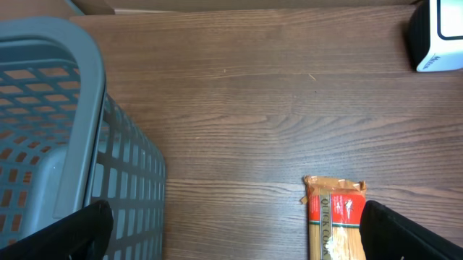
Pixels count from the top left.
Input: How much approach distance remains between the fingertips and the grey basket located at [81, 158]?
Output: 5.5 cm.
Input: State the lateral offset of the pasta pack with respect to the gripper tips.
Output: Right by 15.7 cm.
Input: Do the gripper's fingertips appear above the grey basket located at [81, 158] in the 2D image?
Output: No.
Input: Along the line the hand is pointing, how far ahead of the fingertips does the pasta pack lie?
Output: 20.0 cm.
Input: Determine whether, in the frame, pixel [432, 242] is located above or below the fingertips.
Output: Below.
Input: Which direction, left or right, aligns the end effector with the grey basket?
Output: Left.
